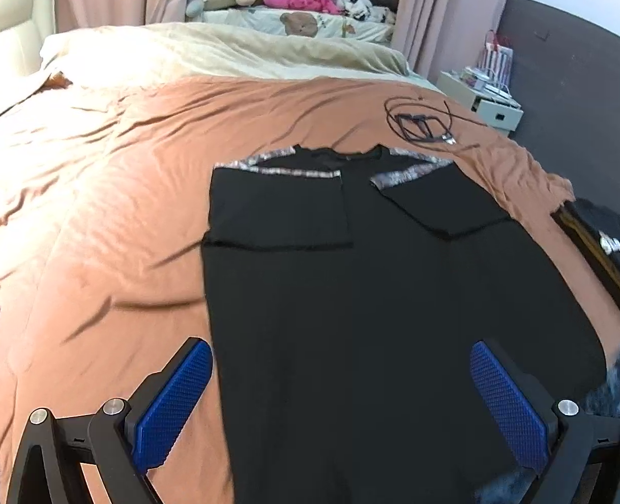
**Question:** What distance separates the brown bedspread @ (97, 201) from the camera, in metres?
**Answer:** 0.458

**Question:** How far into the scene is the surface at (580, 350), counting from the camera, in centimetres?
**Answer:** 32.9

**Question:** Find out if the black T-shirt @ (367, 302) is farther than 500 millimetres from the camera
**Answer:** no

